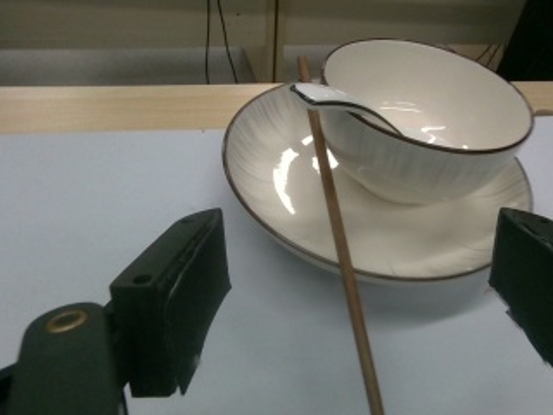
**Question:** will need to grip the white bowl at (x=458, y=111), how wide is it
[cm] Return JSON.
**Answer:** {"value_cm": 10.9}

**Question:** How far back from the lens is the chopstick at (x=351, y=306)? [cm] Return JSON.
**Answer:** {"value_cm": 15.3}

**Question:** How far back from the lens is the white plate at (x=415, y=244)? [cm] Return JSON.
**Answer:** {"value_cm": 21.1}

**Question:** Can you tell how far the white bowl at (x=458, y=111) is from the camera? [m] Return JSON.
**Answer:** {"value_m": 0.234}

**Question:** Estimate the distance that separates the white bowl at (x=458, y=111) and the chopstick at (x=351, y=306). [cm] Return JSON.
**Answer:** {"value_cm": 14.9}

